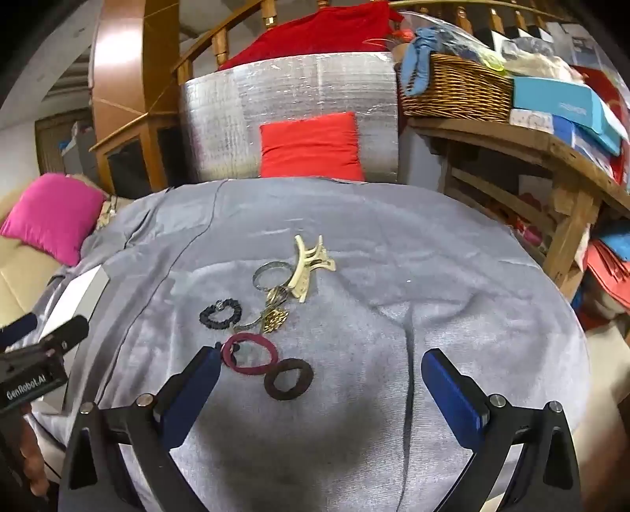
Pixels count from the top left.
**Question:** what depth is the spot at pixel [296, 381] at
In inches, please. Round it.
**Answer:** 9 in

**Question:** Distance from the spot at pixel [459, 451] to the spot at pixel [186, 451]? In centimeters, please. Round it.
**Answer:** 23 cm

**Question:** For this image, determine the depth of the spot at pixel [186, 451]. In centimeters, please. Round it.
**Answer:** 15 cm

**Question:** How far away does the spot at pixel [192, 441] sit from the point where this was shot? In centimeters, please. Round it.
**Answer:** 16 cm

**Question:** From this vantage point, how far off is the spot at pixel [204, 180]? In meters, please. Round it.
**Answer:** 1.03 m

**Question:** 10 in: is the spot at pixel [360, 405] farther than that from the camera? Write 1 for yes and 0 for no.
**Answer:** 0

